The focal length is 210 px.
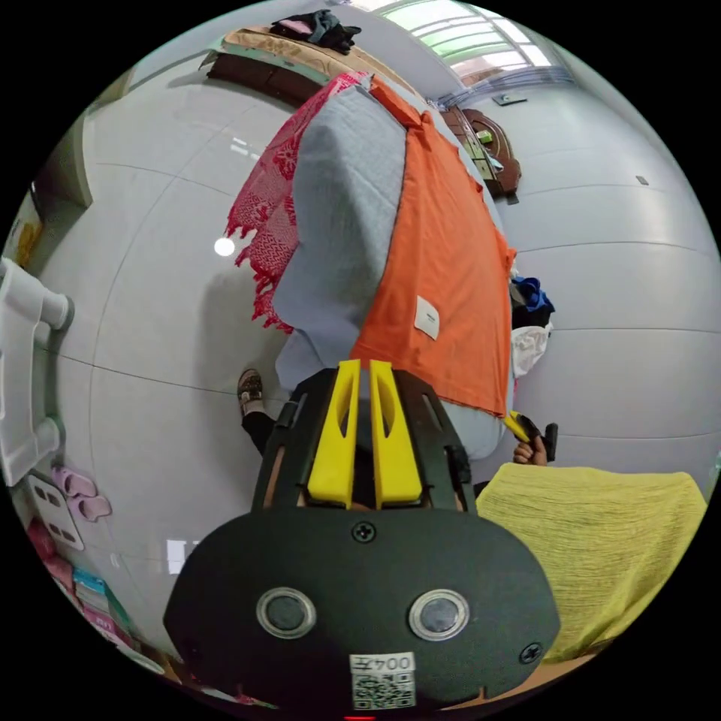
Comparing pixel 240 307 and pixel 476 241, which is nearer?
pixel 476 241

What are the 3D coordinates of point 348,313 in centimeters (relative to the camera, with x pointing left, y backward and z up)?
(2.5, -31.3, 8.4)

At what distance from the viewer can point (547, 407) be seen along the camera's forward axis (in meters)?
1.116

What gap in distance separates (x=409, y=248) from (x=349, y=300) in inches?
4.58

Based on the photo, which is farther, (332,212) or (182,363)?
(182,363)

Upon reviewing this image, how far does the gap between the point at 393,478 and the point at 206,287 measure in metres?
1.292

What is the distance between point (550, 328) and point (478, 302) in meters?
0.938

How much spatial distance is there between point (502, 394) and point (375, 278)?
75.4 cm

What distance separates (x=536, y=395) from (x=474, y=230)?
1.234m

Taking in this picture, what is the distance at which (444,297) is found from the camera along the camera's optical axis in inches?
14.27

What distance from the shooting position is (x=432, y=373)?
333 mm

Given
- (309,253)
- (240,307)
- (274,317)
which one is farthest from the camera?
(240,307)

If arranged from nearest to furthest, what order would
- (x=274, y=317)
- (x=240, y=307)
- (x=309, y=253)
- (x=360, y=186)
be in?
(x=360, y=186), (x=309, y=253), (x=274, y=317), (x=240, y=307)

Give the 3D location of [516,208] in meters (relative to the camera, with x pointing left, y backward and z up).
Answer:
(-1.421, -1.327, 1.510)

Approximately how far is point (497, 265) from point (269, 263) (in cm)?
86.8

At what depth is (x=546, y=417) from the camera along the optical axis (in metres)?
1.110

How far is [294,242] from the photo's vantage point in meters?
0.343

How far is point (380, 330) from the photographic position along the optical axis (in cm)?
26.9

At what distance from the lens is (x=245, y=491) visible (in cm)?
100.9

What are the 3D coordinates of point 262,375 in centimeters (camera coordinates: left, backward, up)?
(58.6, -112.5, -3.3)

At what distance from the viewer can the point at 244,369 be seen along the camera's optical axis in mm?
1058

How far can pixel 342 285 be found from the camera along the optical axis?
285 mm

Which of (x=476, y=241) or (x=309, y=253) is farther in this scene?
(x=476, y=241)
